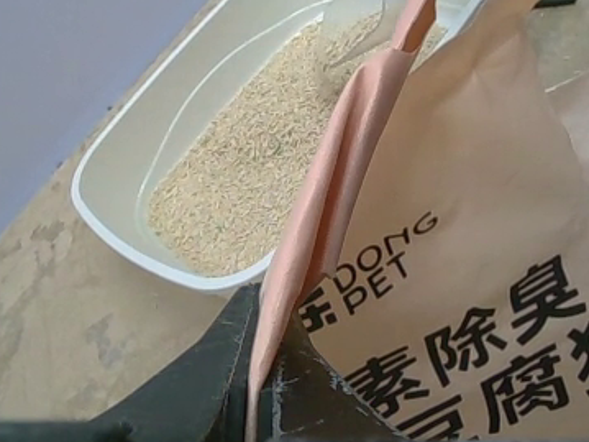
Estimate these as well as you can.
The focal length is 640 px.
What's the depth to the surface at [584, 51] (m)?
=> 0.477
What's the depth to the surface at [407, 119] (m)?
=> 0.165
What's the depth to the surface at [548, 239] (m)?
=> 0.180
